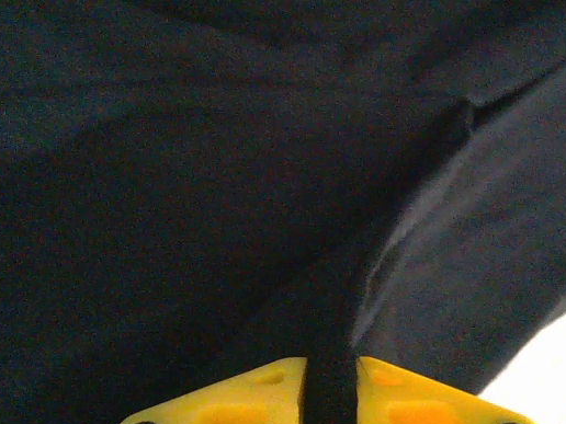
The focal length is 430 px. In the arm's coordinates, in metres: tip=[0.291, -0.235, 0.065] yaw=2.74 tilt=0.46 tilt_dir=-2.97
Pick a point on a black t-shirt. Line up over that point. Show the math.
Black t-shirt: pixel (187, 175)
Where the gripper would land: (275, 308)
Gap right in the image ~ -0.023 m
Gap up in the image ~ 0.041 m
Image right, in the arm's axes = (cos(yaw), sin(yaw)) = (cos(2.74), sin(2.74)) = (-0.920, 0.391)
Image up, in the arm's axes = (-sin(yaw), cos(yaw)) = (-0.391, -0.920)
Move = gap right * image right + gap up * image up = -0.023 * (-0.920, 0.391) + 0.041 * (-0.391, -0.920) = (0.005, -0.047) m
Target = tip + move = (0.291, -0.235) + (0.005, -0.047) = (0.296, -0.282) m
Distance to move = sqrt(0.005**2 + (-0.047)**2) = 0.047 m
Lined up already (within 0.02 m)? 0.047 >= 0.02, so no
